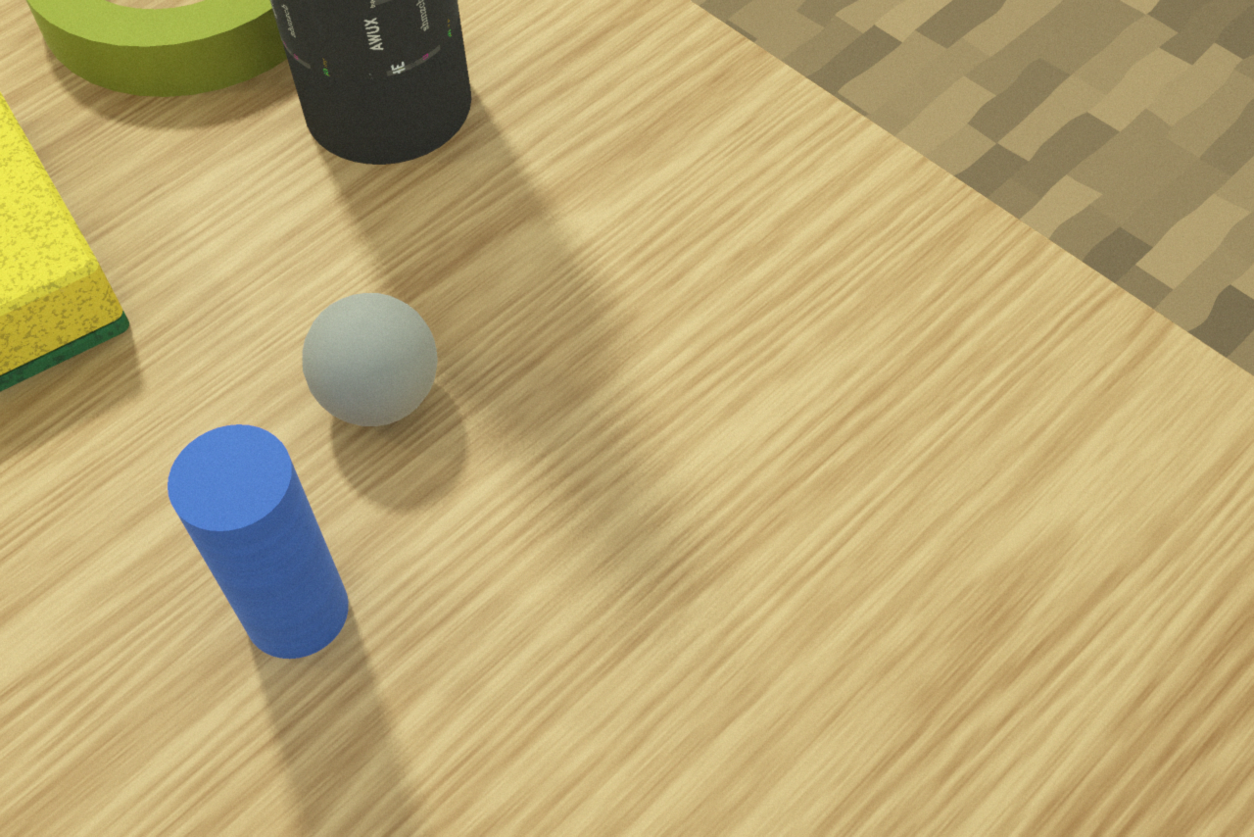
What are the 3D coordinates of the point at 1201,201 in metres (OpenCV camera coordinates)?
(0.640, -0.242, 1.592)

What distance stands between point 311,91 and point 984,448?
0.248 meters

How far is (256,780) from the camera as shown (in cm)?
37.9

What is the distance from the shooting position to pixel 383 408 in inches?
16.33

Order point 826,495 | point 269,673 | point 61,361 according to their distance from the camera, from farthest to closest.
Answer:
point 61,361 > point 826,495 > point 269,673

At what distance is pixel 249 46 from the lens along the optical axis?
509 millimetres

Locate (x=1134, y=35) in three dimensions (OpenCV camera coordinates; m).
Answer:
(0.616, -0.464, 1.735)

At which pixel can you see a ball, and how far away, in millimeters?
(369, 359), 408 millimeters

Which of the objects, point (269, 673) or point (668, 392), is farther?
point (668, 392)

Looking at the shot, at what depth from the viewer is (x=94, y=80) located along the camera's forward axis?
0.518m

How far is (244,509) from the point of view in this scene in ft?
1.106

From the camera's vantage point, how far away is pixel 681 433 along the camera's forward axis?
0.435 m

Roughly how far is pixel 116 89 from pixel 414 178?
120 mm

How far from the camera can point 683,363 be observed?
0.449m

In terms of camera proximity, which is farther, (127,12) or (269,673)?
(127,12)

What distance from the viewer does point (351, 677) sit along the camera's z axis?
0.394 m

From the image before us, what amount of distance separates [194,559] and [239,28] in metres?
0.198

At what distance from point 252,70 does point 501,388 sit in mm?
168
